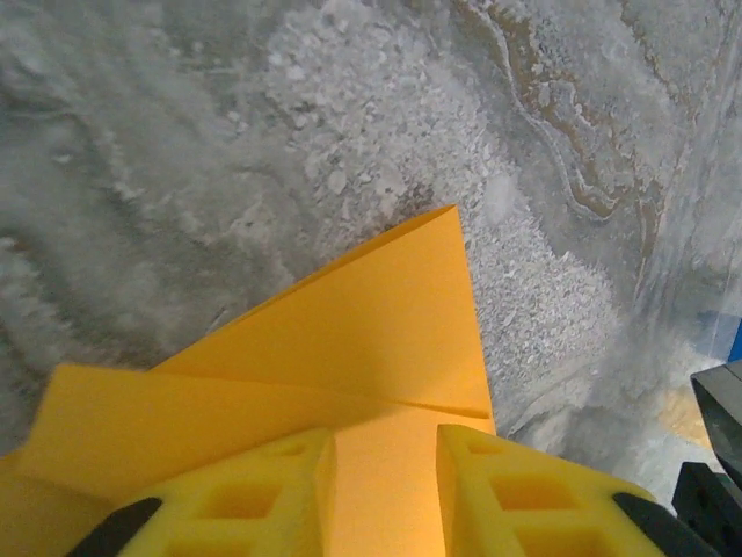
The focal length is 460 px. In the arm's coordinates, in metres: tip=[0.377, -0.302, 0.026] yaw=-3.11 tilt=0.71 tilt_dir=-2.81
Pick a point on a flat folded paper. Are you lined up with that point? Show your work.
Flat folded paper: pixel (383, 325)
Spot straight below the gripper: (365, 437)
Offset right in the picture ≈ 0.005 m
Offset up in the picture ≈ 0.025 m
Picture right, in the arm's axes = (cos(yaw), sin(yaw)) = (cos(-3.11), sin(-3.11)) = (-1.000, -0.032)
Picture up, in the arm's axes = (-sin(yaw), cos(yaw)) = (0.032, -1.000)
Move = offset right × picture right + offset up × picture up = 0.005 × (-1.000, -0.032) + 0.025 × (0.032, -1.000) = (-0.004, -0.025) m
Target = tip + move = (0.377, -0.302) + (-0.004, -0.025) = (0.373, -0.327) m
Distance to move = √((-0.004)² + (-0.025)²) = 0.025 m
Lined up (within 0.02 m)? 0.025 ≥ 0.02, so no
